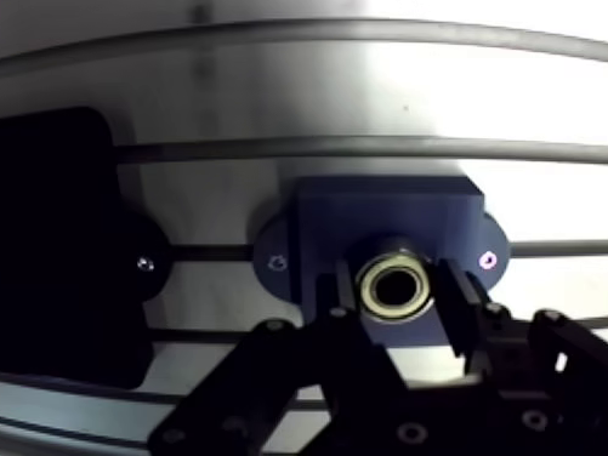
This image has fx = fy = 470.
Does the flat black case at pixel [20, 231] lie beyond 10 cm of the camera? yes
How far from the camera would you say the bearing at pixel [393, 284] is, in centimeters? Just the number. 18.1
what is distance of the screw at pixel [489, 257] to the camera
In centimeters, please. Just the number. 20.2
